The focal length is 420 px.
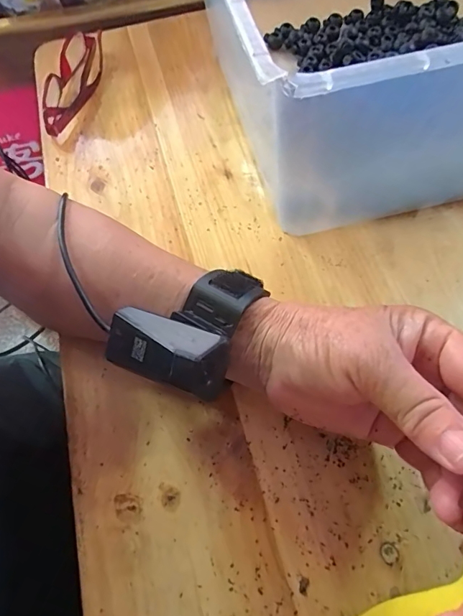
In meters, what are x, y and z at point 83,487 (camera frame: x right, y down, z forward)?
(-0.088, 0.107, 0.246)

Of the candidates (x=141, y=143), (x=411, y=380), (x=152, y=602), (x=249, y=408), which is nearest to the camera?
(x=411, y=380)

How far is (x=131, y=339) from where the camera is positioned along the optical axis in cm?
21.5

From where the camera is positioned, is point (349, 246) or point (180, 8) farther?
point (180, 8)

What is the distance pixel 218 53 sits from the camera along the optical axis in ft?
1.390

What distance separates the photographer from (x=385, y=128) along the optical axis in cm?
23.8

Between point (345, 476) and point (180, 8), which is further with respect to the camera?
point (180, 8)

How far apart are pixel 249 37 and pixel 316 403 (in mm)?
180

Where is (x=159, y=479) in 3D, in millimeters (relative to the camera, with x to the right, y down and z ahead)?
(-43, 102, 246)

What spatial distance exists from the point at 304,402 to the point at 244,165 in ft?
0.729

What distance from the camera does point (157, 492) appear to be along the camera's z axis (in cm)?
24.3

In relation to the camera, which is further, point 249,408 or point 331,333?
point 249,408

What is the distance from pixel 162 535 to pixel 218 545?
1.26 inches

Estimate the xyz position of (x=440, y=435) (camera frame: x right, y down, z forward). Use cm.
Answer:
(8.2, 5.0, 16.3)

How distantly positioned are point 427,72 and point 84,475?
27.9 centimetres

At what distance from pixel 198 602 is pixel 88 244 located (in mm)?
208

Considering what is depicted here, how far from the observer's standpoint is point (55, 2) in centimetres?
48.4

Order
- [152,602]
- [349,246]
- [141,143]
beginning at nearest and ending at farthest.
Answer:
[152,602]
[349,246]
[141,143]

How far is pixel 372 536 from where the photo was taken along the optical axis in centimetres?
22.6

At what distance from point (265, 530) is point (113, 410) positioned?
0.117 meters

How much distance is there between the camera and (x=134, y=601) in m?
0.218

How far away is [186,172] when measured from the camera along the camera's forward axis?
358 mm

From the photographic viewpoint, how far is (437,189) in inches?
12.07
